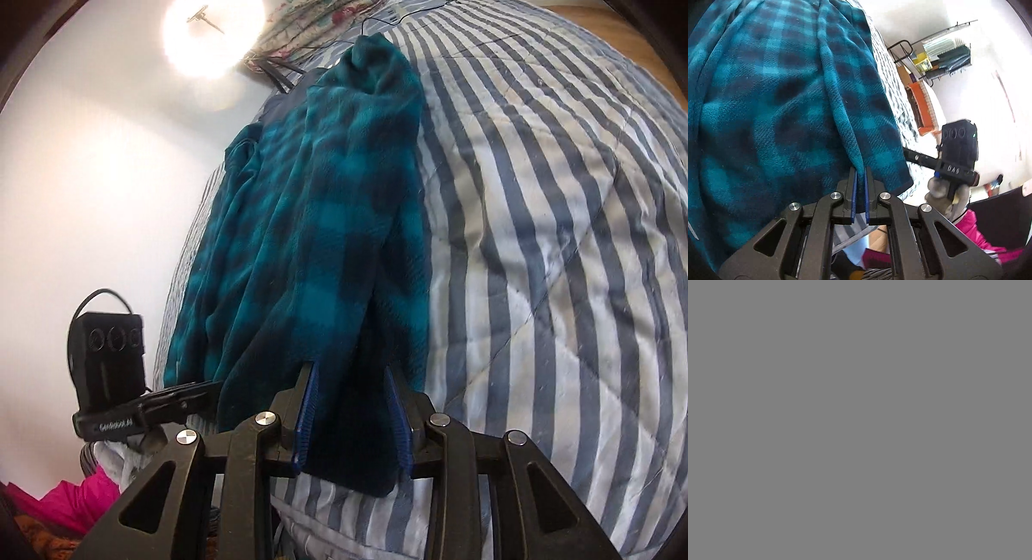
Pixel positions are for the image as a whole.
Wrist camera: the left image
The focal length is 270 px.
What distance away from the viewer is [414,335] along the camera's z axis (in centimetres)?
12.3

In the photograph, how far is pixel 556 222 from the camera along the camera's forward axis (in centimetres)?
9.2

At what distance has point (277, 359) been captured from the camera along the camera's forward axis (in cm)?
12.8

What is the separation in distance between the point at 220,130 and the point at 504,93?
965 mm

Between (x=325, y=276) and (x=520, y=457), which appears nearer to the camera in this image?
(x=520, y=457)

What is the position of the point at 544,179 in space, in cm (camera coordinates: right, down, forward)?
(10.4, -6.1, 10.0)

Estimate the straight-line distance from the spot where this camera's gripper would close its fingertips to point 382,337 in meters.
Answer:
0.02

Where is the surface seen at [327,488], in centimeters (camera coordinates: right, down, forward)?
(-1.1, 12.1, 13.5)

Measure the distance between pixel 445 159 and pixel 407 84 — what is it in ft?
0.34

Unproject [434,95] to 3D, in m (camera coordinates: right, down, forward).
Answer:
(0.079, -0.176, 0.174)

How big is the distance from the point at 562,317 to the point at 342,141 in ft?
0.54

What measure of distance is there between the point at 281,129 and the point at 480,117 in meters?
0.34

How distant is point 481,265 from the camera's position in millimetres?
115

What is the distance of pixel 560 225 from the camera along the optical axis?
0.09m

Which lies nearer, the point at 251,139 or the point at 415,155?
the point at 415,155

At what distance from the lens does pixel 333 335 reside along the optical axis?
0.411 feet

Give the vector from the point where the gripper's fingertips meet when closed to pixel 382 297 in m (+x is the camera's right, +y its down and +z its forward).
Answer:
(0.018, -0.036, 0.003)

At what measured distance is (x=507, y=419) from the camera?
0.280ft

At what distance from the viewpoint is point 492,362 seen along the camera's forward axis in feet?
0.33

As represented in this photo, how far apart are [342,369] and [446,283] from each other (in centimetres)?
6.6

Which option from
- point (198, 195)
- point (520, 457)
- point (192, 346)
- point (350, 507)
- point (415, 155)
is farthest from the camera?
point (198, 195)

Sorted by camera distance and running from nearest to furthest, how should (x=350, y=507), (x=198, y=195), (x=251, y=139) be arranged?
(x=350, y=507) → (x=251, y=139) → (x=198, y=195)

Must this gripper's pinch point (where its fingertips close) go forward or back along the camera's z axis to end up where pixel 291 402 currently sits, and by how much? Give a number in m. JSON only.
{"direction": "back", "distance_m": 0.040}

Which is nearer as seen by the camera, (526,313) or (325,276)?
(526,313)

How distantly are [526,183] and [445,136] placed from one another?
2.98 inches

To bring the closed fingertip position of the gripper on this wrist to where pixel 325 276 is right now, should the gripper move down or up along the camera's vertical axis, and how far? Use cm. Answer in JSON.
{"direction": "up", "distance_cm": 4.6}

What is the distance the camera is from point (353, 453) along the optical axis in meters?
0.12
